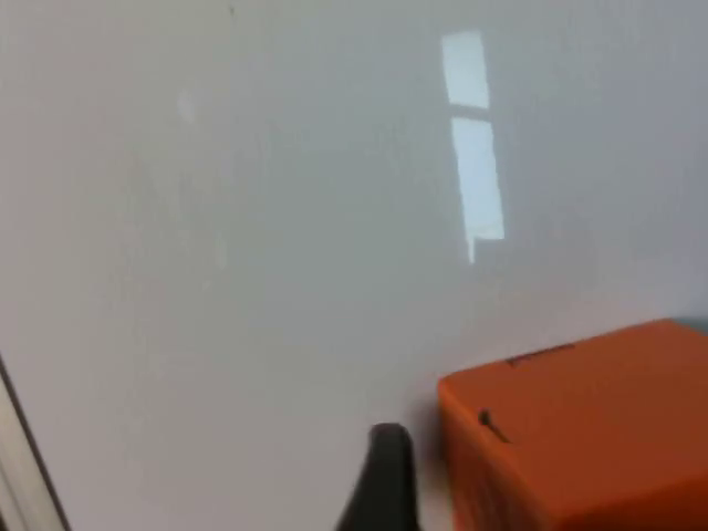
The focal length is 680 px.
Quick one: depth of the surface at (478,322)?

~14.0cm

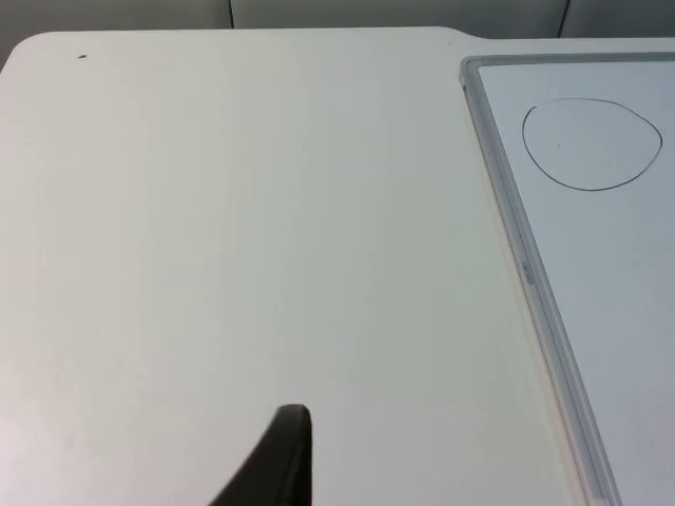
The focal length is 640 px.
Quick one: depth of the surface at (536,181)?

~55.6cm

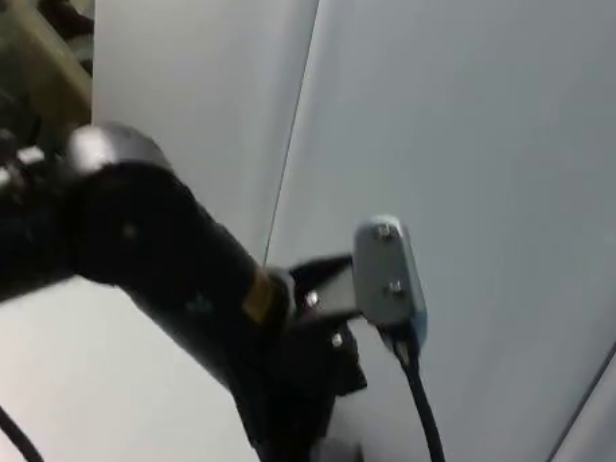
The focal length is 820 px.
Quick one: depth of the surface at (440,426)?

~79.8cm

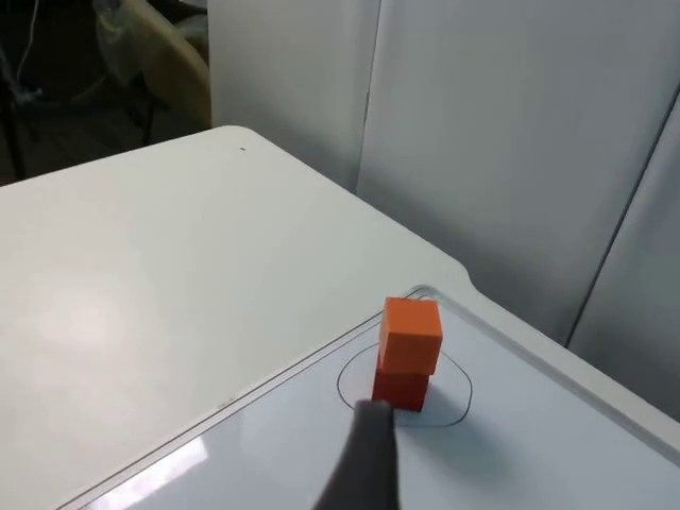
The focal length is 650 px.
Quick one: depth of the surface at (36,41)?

~298.7cm

